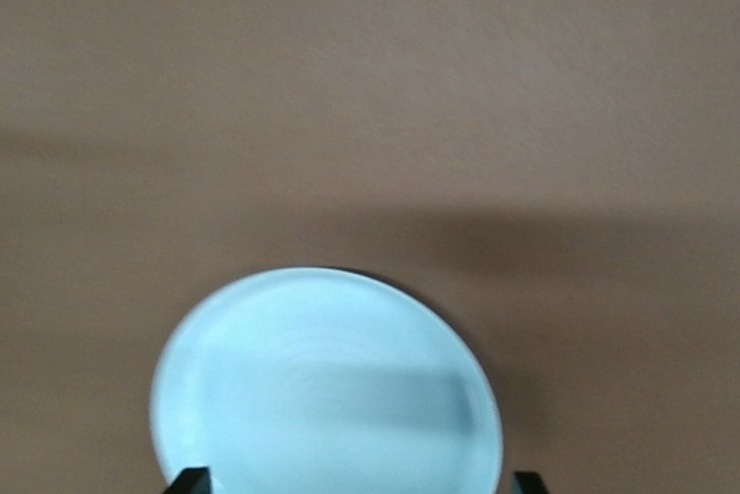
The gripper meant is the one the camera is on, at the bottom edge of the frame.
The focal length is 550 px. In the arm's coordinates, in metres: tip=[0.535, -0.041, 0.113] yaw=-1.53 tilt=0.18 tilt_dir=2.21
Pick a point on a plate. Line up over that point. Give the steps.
Plate: at (337, 410)
Spot straight below the gripper: (413, 356)
Error right in the image ≈ -0.040 m
Error up in the image ≈ -0.031 m
Image right, in the arm's axes = (cos(yaw), sin(yaw)) = (cos(-1.53), sin(-1.53)) = (0.041, -0.999)
Image up, in the arm's axes = (-sin(yaw), cos(yaw)) = (0.999, 0.041)
Move = error right × image right + error up × image up = -0.040 × (0.041, -0.999) + (-0.031) × (0.999, 0.041) = (-0.033, 0.039) m
New position = tip + move = (0.535, -0.041) + (-0.033, 0.039) = (0.502, -0.002) m
Length of the move = √((-0.033)² + 0.039²) = 0.051 m
Lined up before the move (within 0.02 m)? 0.051 ≥ 0.02, so no
